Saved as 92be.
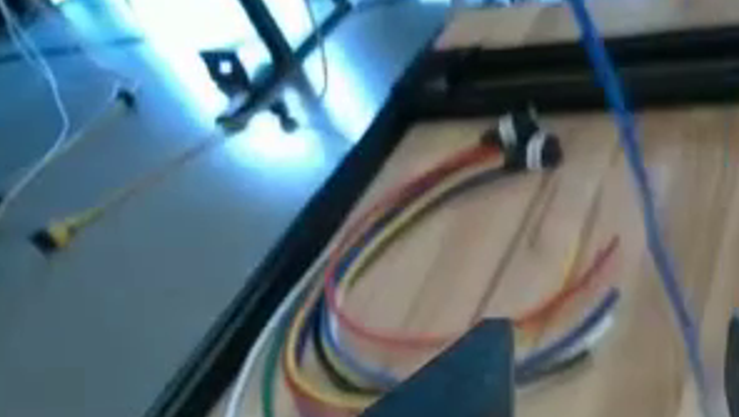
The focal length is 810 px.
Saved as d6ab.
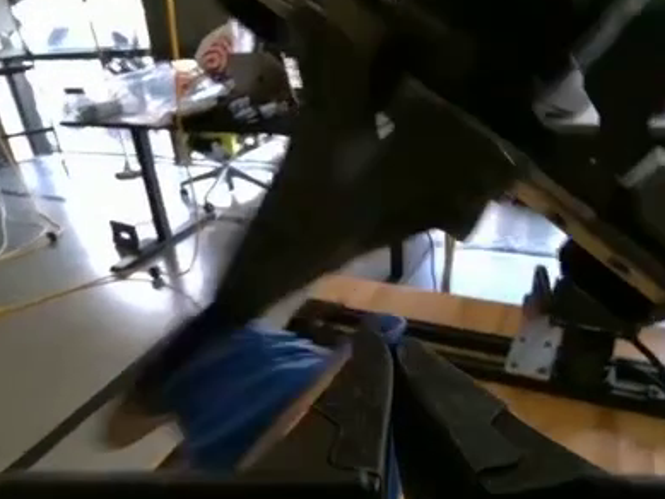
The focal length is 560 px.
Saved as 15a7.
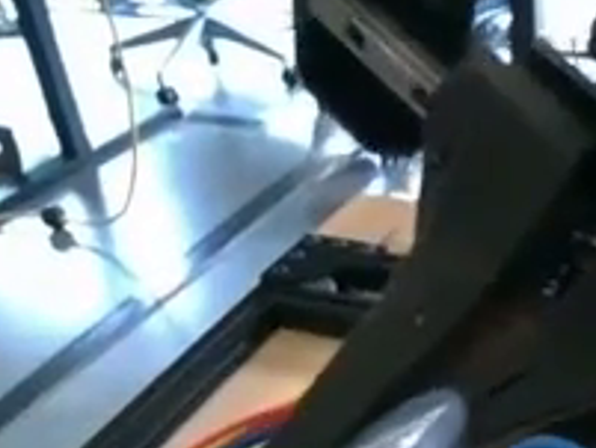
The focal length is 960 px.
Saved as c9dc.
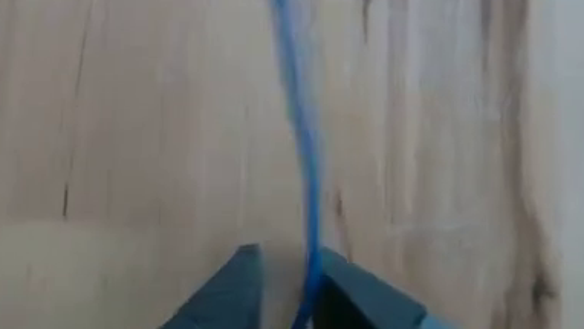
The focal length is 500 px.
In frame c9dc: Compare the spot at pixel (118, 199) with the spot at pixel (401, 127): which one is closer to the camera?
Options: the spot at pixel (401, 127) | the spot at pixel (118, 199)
the spot at pixel (118, 199)
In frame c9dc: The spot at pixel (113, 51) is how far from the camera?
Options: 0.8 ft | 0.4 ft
0.4 ft
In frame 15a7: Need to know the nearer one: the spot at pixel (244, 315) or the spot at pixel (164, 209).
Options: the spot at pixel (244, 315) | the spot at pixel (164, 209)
the spot at pixel (244, 315)
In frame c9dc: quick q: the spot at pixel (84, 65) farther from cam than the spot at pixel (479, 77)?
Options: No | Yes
No
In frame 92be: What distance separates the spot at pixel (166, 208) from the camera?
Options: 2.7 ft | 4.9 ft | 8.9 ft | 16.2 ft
8.9 ft
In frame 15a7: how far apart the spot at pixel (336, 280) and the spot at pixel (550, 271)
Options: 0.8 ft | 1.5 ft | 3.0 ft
1.5 ft
